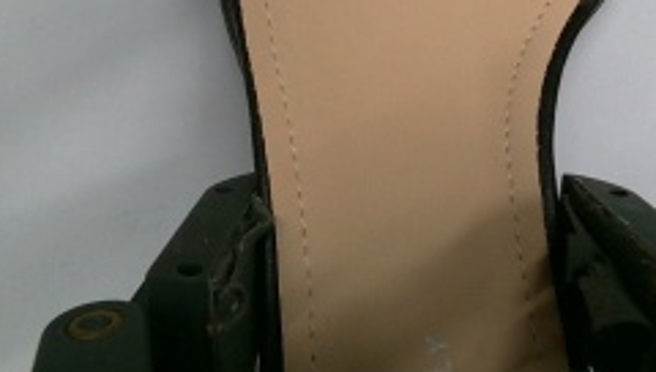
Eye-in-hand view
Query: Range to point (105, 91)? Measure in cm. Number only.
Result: 11.9
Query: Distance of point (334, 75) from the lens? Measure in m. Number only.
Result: 0.091
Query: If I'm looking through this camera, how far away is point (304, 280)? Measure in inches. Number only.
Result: 3.4
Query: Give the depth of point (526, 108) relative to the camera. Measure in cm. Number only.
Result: 8.9
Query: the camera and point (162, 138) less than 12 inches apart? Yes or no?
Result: yes
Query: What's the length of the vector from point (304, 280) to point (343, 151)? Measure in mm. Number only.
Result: 20
